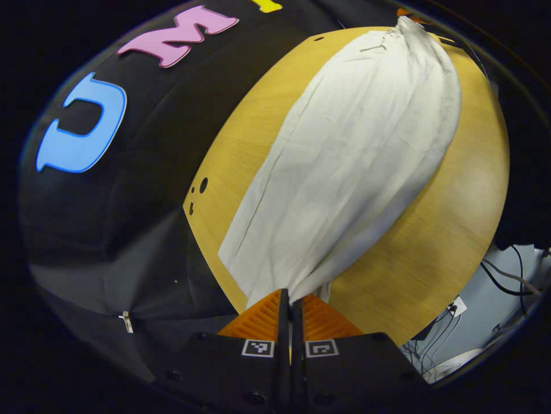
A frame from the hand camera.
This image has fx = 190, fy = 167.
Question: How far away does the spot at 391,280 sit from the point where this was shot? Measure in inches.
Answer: Approximately 5.7 inches.

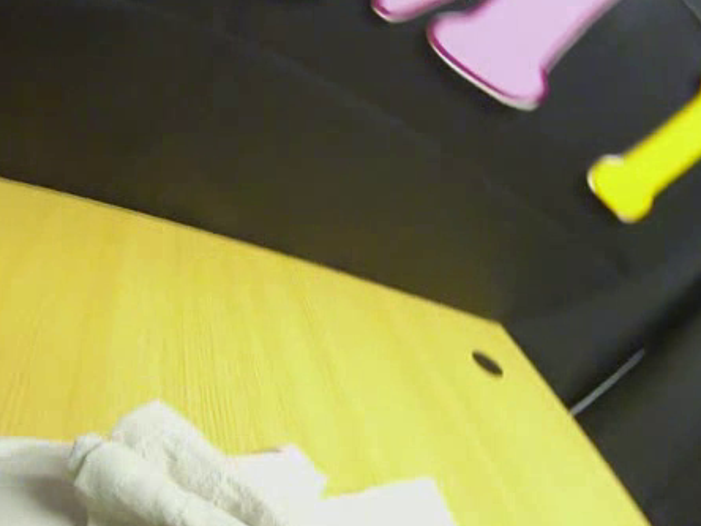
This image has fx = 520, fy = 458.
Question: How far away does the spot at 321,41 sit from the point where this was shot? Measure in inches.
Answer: Approximately 15.9 inches.

